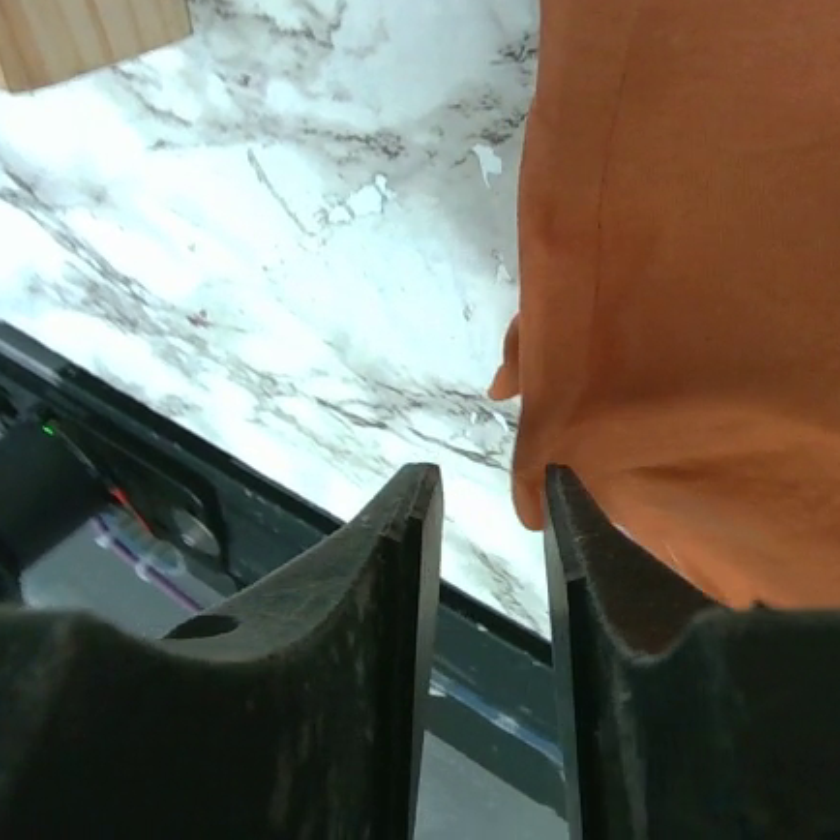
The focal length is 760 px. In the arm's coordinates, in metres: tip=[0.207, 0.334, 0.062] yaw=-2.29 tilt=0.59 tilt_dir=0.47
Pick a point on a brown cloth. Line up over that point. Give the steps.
Brown cloth: at (823, 331)
Spot straight below the gripper: (564, 401)
Error right in the picture ≈ 0.046 m
Error up in the picture ≈ 0.027 m
Picture right, in the arm's axes = (cos(yaw), sin(yaw)) = (cos(-2.29), sin(-2.29)) = (-0.659, -0.752)
Picture up, in the arm's axes = (-sin(yaw), cos(yaw)) = (0.752, -0.659)
Move = error right × picture right + error up × picture up = 0.046 × (-0.659, -0.752) + 0.027 × (0.752, -0.659) = (-0.010, -0.052) m
New position = tip + move = (0.207, 0.334) + (-0.010, -0.052) = (0.197, 0.282) m
Length of the move = √((-0.010)² + (-0.052)²) = 0.053 m
Already lined up (within 0.02 m)? 0.053 ≥ 0.02, so no
